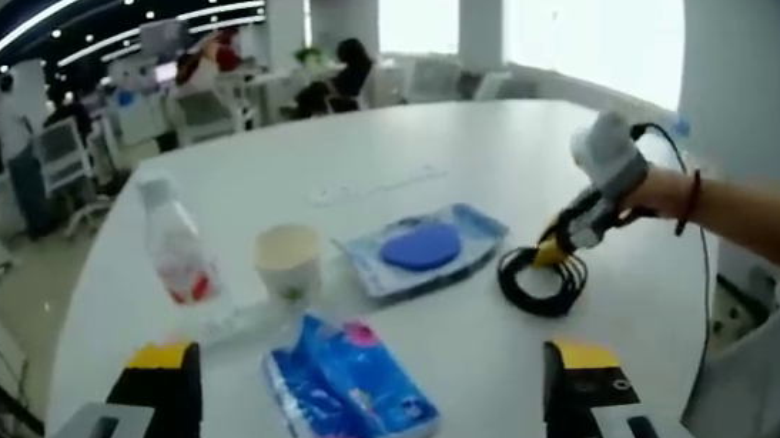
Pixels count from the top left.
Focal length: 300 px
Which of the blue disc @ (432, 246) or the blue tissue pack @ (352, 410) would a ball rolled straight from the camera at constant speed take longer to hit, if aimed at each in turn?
the blue disc

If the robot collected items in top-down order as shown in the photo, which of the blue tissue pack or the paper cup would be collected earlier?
the paper cup

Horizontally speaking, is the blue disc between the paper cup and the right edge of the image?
yes

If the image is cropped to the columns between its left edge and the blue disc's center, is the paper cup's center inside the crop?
yes

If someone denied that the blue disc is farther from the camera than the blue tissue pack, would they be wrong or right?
wrong

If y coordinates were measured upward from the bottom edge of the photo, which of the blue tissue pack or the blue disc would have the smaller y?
the blue tissue pack

